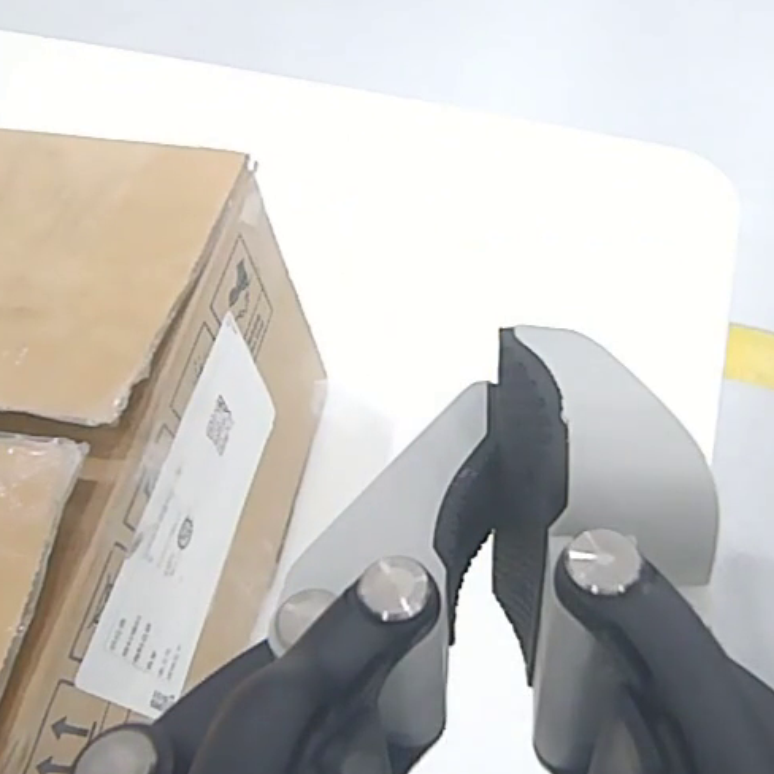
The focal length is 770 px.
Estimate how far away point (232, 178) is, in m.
0.270
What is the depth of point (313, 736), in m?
0.072
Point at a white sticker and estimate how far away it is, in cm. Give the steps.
Location: (159, 600)
Opposite edges: (121, 705), (256, 368)
Size in pixels = √((256 − 121)² + (705 − 368)²) = 363 px
Physical size ≈ 12.8 cm
Depth = focal length × physical size ÷ size in pixels = 770 × 12.8 ÷ 363 = 27.2 cm
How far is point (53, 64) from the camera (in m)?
0.533
